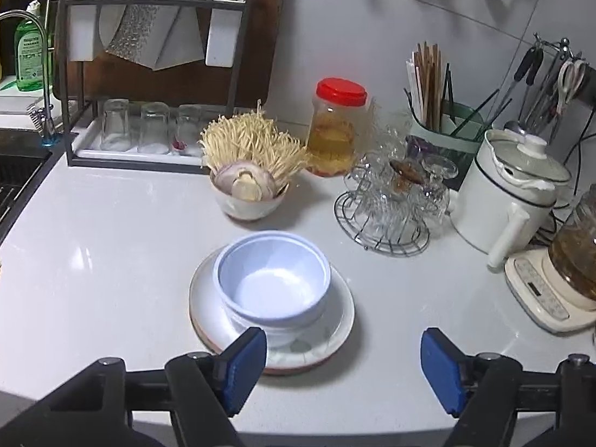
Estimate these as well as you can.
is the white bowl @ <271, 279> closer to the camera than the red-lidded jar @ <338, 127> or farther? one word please Closer
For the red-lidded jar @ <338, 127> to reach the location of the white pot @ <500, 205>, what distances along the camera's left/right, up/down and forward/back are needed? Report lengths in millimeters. Right 274mm / down 145mm / back 67mm
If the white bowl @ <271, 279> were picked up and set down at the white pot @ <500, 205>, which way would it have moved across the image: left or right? Right
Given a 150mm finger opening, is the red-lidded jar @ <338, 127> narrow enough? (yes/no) Yes
